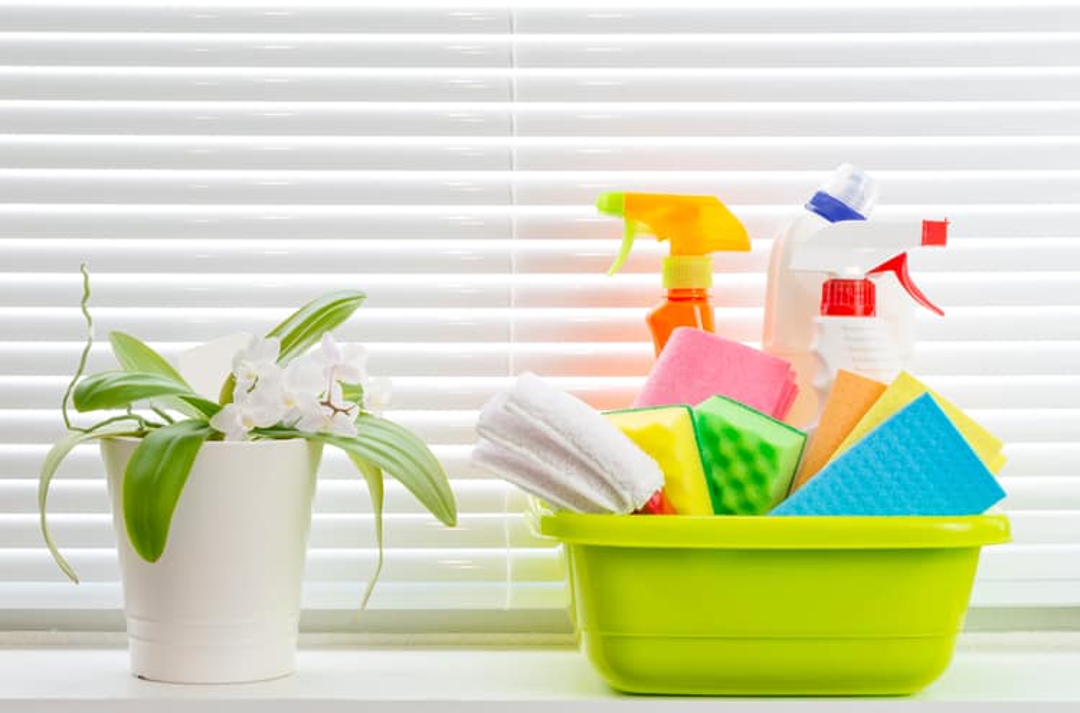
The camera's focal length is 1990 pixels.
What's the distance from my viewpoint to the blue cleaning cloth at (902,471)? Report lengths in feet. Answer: 4.0 feet
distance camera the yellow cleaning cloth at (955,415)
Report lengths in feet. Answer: 4.2 feet
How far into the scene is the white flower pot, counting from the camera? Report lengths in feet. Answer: 4.2 feet
